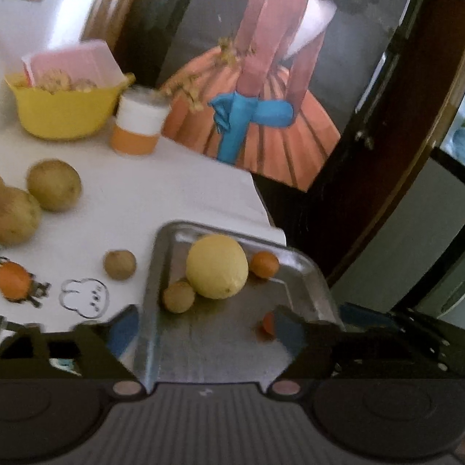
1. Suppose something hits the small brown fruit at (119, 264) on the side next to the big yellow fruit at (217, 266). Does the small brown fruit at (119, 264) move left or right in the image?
left
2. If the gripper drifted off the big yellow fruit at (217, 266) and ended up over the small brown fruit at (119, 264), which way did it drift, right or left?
left
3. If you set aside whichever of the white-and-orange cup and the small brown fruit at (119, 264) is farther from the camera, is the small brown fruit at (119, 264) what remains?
yes
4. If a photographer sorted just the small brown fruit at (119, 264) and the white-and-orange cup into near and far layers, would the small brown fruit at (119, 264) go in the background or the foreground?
the foreground
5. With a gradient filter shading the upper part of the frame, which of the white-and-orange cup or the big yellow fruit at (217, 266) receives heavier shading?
the white-and-orange cup
